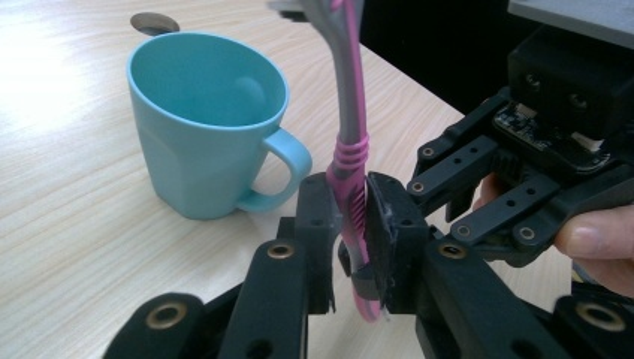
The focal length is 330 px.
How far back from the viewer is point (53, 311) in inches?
6.92

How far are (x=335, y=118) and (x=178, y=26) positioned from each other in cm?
21.3

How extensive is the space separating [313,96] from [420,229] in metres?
0.33

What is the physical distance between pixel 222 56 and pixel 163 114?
0.266ft

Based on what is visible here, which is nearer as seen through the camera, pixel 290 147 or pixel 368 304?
pixel 368 304

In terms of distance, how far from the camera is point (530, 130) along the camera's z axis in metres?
0.15

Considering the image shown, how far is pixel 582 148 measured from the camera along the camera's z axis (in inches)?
5.32

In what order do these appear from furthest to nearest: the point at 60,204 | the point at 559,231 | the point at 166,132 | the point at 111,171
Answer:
the point at 111,171, the point at 60,204, the point at 166,132, the point at 559,231

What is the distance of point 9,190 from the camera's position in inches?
8.13

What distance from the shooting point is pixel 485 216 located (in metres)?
0.13

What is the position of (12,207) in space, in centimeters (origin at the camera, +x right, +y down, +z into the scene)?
(-19.0, 1.7, 20.1)

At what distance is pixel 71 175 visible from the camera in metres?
0.23

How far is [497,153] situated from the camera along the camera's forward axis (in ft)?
0.52

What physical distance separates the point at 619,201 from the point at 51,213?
0.30m

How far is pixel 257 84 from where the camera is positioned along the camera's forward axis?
22.3cm

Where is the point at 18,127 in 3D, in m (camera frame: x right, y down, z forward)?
(-0.217, -0.038, 0.235)

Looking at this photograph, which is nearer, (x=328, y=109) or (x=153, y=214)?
(x=153, y=214)

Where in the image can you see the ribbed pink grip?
(347, 160)
